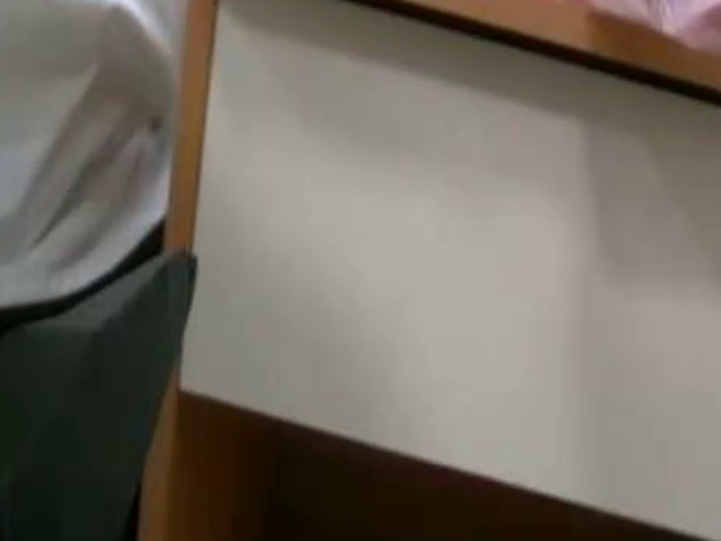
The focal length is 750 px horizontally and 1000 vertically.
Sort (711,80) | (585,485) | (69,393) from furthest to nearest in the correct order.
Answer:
(585,485) > (711,80) > (69,393)

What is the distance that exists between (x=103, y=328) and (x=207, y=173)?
23.2 centimetres

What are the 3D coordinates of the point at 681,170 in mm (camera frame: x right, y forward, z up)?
(131, 293, 30)

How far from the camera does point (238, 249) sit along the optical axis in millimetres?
332

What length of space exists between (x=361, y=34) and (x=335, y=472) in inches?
16.57

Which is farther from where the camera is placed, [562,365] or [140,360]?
[562,365]

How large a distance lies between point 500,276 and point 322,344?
3.20 inches

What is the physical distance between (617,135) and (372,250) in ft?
0.355

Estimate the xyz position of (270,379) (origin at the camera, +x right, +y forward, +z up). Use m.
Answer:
(-0.039, 0.341, -0.036)

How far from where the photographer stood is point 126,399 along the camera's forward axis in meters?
0.105

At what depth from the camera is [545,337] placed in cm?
31.7

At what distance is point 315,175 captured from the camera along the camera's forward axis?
320 millimetres

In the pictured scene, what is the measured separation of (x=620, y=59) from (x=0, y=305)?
25.4 centimetres

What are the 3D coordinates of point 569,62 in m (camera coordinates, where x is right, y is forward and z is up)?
(0.084, 0.293, 0.063)

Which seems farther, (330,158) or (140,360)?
(330,158)

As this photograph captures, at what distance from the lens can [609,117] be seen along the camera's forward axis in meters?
0.294

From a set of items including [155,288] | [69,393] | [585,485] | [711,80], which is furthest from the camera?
[585,485]

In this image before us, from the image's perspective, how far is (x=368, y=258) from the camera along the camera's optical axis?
0.323 meters

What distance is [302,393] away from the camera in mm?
340

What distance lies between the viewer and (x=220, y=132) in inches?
12.74

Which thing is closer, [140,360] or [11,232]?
[140,360]

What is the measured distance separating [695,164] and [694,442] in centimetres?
9.1

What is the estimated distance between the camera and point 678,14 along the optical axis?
21.8 centimetres
